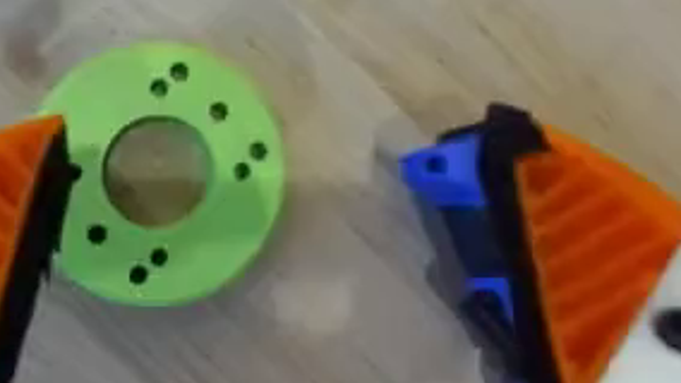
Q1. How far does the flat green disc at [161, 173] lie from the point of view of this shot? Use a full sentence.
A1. The camera is separated from the flat green disc at [161, 173] by 30.1cm.

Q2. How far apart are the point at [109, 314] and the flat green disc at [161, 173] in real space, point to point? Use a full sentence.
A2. Measured point to point, the point at [109, 314] and the flat green disc at [161, 173] are 5.2cm apart.

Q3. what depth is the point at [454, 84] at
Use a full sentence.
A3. Along the camera's viewing axis, the point at [454, 84] is 34.1cm out.

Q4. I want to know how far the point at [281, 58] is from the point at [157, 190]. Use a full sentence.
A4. The straight-line distance between the point at [281, 58] and the point at [157, 190] is 6.7cm.

